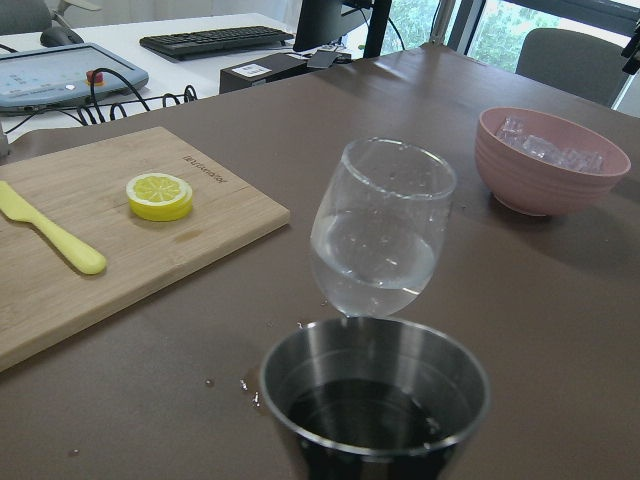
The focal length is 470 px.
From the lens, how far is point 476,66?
1225 millimetres

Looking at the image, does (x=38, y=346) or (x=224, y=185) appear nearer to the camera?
(x=38, y=346)

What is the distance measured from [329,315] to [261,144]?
1.073 ft

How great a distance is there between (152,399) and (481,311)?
0.313m

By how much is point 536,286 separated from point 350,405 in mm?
365

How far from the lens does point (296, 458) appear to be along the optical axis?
18.0cm

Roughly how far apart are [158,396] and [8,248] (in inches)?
7.57

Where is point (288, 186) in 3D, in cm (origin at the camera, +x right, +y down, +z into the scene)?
(-4.0, -7.1, 58.7)

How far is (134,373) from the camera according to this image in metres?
0.342

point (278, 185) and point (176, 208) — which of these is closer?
point (176, 208)

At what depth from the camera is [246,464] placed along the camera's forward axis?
0.305 m

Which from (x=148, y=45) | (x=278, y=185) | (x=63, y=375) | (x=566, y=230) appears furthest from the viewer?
(x=148, y=45)

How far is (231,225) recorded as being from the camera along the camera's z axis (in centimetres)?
47.5

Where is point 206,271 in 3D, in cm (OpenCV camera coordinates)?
(-10.8, 2.7, 43.9)

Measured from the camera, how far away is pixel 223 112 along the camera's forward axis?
72.2 cm

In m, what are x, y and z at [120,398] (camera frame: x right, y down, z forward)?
(-0.140, 0.109, 0.325)

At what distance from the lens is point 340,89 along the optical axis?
35.40 inches

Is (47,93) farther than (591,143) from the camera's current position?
Yes

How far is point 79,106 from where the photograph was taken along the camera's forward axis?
0.863m

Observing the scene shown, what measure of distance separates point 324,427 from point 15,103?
840 mm

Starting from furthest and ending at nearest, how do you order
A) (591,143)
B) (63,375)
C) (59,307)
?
(591,143) > (59,307) > (63,375)

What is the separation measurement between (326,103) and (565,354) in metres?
0.572

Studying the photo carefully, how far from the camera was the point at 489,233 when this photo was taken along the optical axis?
581 mm
